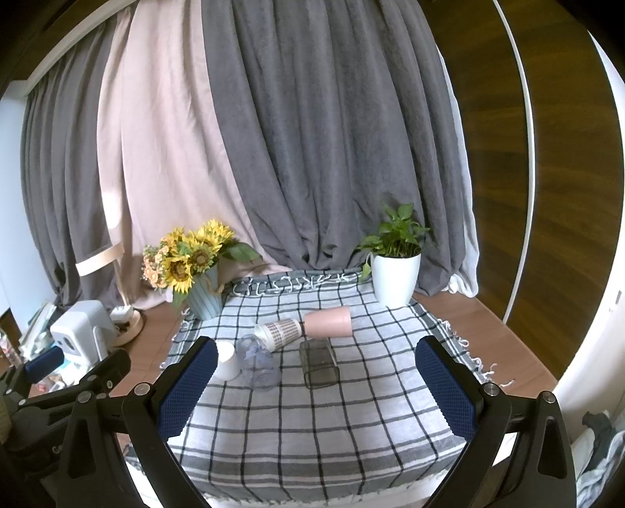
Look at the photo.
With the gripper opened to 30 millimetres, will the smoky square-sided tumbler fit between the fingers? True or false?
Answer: False
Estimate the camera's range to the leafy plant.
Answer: 582 millimetres
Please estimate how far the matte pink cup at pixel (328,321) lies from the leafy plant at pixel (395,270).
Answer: 212 millimetres
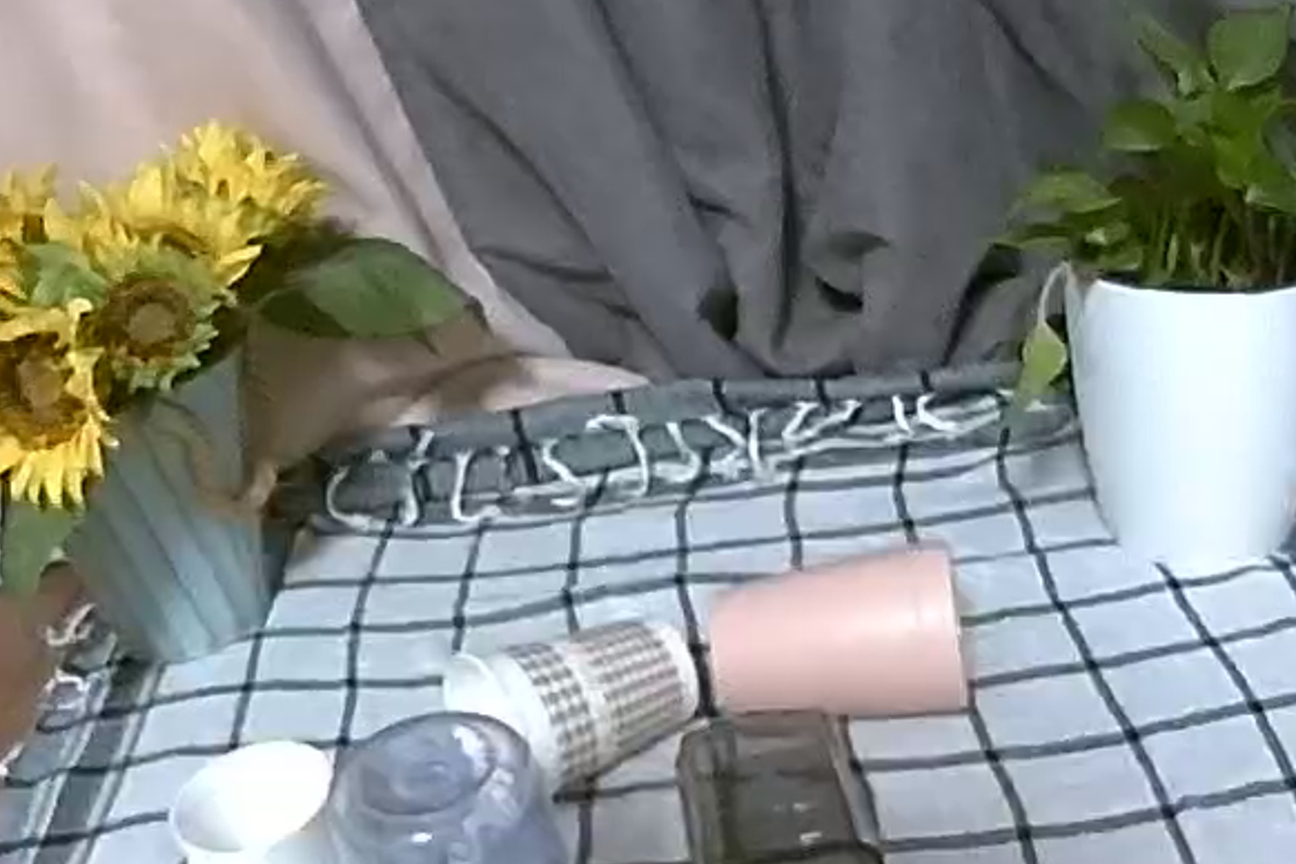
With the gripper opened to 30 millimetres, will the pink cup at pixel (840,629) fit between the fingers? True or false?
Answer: False
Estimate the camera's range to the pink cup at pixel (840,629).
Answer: 575 millimetres
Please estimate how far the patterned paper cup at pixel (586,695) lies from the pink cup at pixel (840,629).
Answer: 110 millimetres
